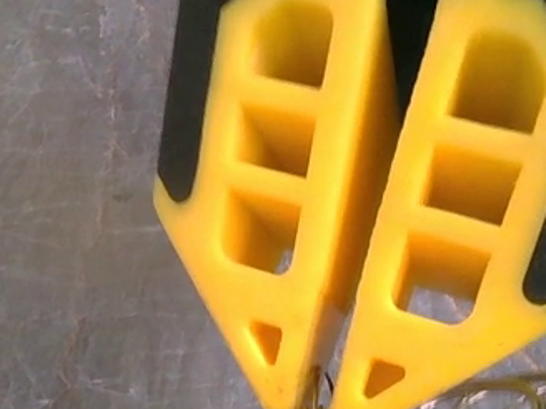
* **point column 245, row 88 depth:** 8.6 cm
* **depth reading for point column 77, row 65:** 36.7 cm
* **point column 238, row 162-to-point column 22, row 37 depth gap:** 29.1 cm
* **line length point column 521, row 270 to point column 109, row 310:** 21.7 cm
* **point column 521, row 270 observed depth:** 7.5 cm
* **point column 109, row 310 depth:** 26.7 cm
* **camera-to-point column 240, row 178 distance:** 8.7 cm
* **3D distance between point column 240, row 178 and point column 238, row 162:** 0.2 cm
